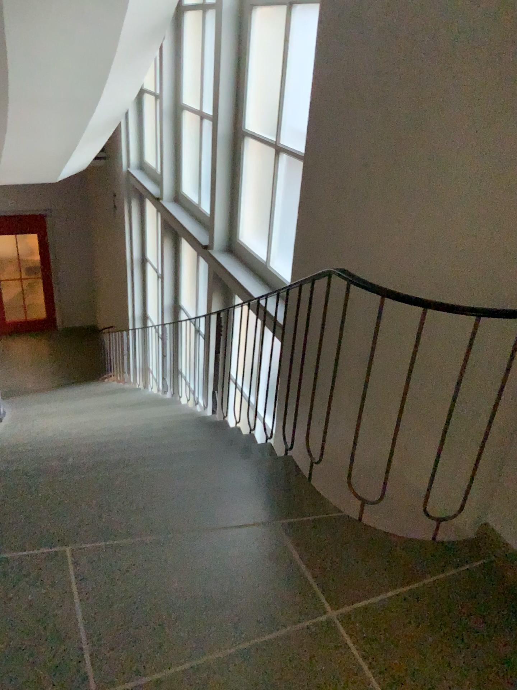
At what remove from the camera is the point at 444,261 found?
2.17 m

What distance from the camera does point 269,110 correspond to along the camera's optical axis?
172 inches

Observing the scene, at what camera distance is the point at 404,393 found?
97.0 inches

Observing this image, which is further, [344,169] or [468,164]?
[344,169]

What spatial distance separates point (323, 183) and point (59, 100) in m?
3.09

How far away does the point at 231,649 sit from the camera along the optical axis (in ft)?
5.45

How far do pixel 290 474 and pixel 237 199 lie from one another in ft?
9.44

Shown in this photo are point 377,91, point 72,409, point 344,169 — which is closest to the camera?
point 377,91

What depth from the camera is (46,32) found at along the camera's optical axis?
13.1 ft

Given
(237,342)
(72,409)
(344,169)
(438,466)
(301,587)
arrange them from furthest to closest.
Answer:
1. (72,409)
2. (237,342)
3. (344,169)
4. (438,466)
5. (301,587)

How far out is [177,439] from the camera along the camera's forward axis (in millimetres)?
3082

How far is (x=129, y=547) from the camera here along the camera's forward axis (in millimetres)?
1968

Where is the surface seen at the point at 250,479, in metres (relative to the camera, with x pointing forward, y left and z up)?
(2.33, 0.03, -0.58)

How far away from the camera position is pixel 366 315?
2701 millimetres

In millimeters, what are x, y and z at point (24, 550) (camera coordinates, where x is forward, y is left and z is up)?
(1922, 778, -708)

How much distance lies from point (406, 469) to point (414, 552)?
0.48 metres

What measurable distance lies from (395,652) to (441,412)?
0.91m

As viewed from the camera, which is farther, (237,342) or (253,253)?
(253,253)

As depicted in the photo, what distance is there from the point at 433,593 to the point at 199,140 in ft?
13.0

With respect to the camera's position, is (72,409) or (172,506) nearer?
(172,506)

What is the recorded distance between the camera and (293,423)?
276cm

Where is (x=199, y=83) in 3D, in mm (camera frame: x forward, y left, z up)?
(4551, 460, 2005)

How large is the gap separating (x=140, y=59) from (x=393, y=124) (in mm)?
2999
